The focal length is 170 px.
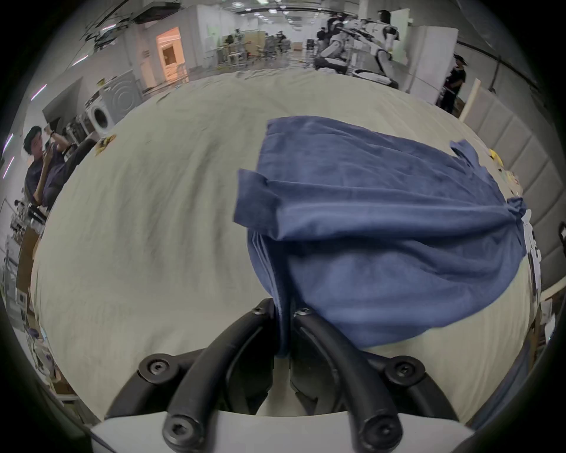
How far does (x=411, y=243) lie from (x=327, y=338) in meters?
0.124

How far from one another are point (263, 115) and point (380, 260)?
0.956 feet

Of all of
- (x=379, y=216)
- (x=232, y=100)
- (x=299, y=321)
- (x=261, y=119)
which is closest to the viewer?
(x=299, y=321)

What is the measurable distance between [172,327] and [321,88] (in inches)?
23.56

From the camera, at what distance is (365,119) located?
269 millimetres

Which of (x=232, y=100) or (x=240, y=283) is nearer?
(x=240, y=283)

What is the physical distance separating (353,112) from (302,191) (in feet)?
0.942

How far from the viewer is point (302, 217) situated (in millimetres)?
131

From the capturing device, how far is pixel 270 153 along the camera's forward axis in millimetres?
182

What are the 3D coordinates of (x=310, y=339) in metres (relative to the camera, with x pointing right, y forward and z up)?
(0.013, 0.067, -0.053)

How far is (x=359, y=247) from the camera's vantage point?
0.130m

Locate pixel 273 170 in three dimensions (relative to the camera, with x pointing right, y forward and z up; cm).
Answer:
(-1.1, 16.7, 5.9)

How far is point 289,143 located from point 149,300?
0.746 feet

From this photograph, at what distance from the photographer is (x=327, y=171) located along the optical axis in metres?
0.163

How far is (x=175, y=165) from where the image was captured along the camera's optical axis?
0.197 metres

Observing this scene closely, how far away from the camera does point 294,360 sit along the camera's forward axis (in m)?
0.081

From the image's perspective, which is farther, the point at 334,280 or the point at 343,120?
the point at 343,120

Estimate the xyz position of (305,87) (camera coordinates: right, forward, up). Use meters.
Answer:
(0.062, 0.367, 0.398)

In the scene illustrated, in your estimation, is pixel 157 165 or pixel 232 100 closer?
pixel 157 165

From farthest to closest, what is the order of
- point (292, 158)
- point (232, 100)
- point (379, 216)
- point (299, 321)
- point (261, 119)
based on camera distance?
point (232, 100) > point (261, 119) > point (292, 158) > point (379, 216) > point (299, 321)

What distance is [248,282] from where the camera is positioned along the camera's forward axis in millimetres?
125

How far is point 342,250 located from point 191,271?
5.04 inches

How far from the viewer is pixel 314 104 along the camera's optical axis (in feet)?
0.957
